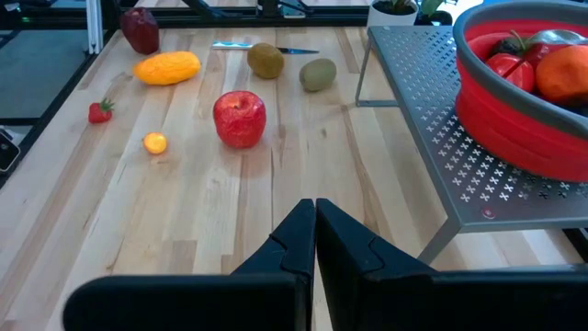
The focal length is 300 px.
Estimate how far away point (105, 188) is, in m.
0.397
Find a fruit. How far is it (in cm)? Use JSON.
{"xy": [168, 68], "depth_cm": 52.6}
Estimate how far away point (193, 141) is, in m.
0.458
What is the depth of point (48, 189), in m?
0.394
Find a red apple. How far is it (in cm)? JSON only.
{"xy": [240, 107], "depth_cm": 40.8}
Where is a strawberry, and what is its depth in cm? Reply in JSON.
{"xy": [101, 109], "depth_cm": 47.7}
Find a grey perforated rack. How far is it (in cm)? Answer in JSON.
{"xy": [497, 199], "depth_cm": 23.1}
